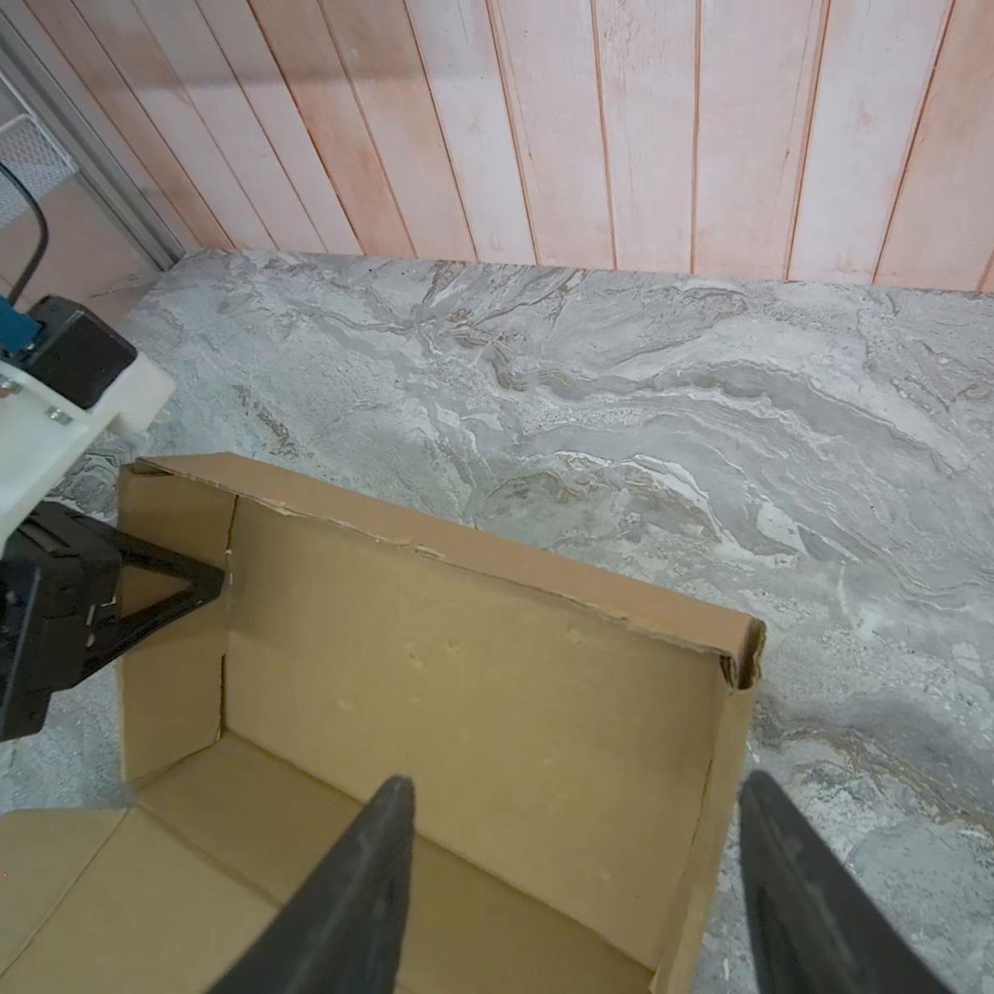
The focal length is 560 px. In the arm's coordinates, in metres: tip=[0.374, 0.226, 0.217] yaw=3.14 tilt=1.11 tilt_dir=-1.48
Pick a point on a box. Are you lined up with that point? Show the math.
Box: at (400, 644)
Going straight down, the gripper lands at: (646, 875)
Offset right in the picture ≈ -0.108 m
Offset up in the picture ≈ 0.089 m
Picture right, in the arm's axes = (cos(yaw), sin(yaw)) = (cos(3.14), sin(3.14)) = (-1.000, 0.002)
Picture up, in the arm's axes = (-sin(yaw), cos(yaw)) = (-0.002, -1.000)
Move = offset right * picture right + offset up * picture up = -0.108 * (-1.000, 0.002) + 0.089 * (-0.002, -1.000) = (0.108, -0.089) m
New position = tip + move = (0.374, 0.226) + (0.108, -0.089) = (0.482, 0.137) m
Distance to move = sqrt(0.108^2 + (-0.089)^2) = 0.140 m
Lined up (within 0.02 m)? 0.140 >= 0.02, so no
